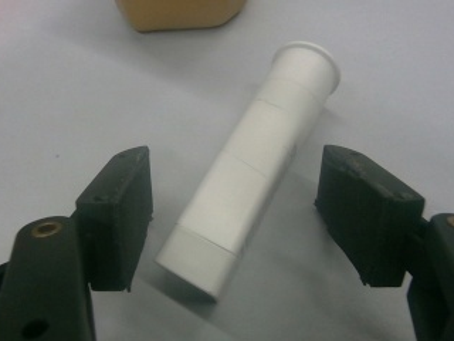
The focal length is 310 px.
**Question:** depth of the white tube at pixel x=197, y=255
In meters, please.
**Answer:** 0.079

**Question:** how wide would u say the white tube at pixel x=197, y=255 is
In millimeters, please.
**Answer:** 19

